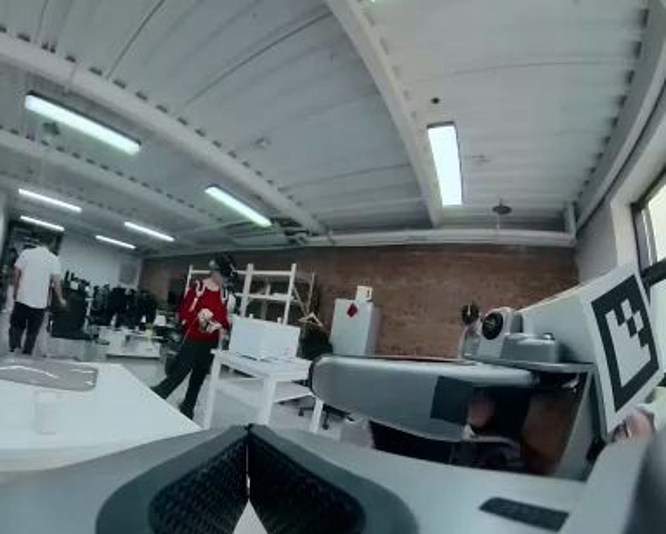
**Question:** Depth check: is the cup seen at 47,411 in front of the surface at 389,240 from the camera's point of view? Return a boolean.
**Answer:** true

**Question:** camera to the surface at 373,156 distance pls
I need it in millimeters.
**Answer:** 2961 mm

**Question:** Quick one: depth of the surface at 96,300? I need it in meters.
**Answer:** 4.106 m

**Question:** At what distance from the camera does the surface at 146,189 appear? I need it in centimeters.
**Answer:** 363.5 cm

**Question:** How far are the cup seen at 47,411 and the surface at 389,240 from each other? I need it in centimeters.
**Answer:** 415.0 cm

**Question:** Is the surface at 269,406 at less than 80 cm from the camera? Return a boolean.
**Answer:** false

